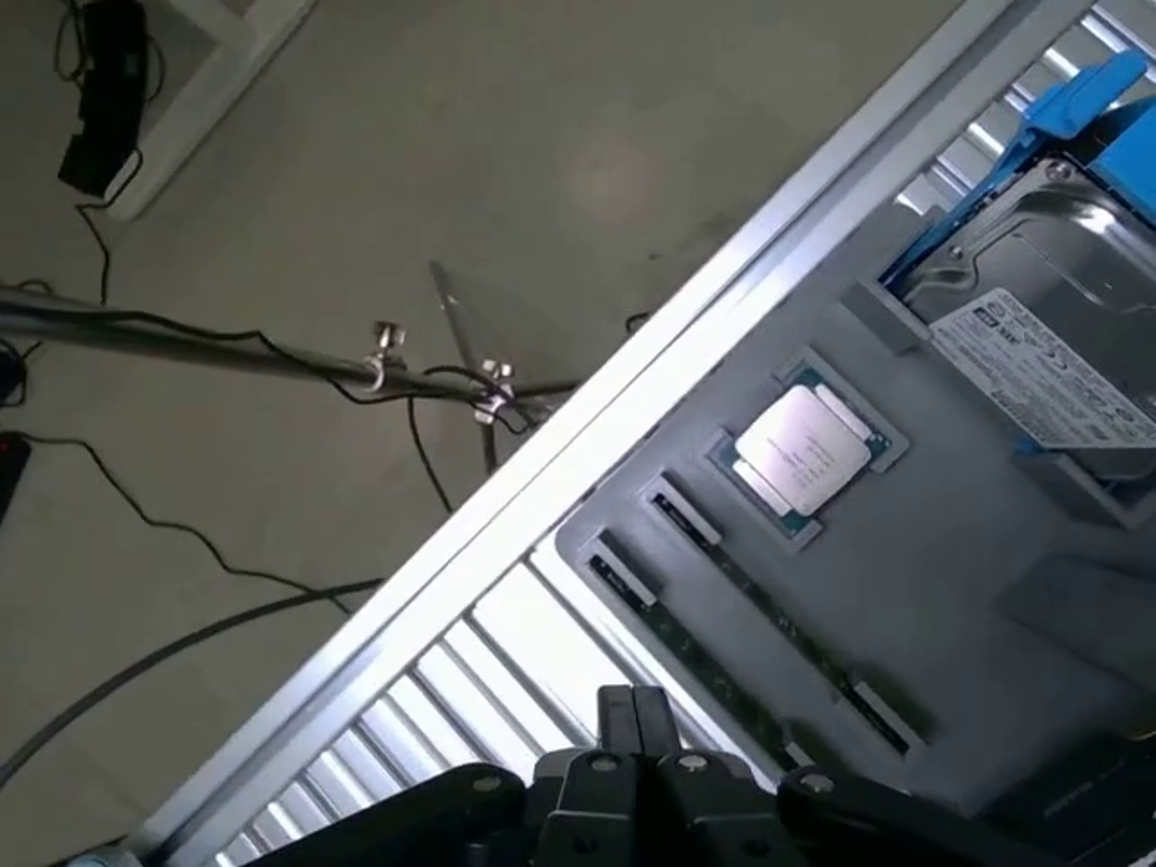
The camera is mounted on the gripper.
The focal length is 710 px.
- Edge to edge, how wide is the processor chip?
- About 48 millimetres
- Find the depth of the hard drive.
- About 182 millimetres
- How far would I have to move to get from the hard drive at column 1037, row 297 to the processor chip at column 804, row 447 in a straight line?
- About 111 millimetres
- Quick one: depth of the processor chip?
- About 281 millimetres
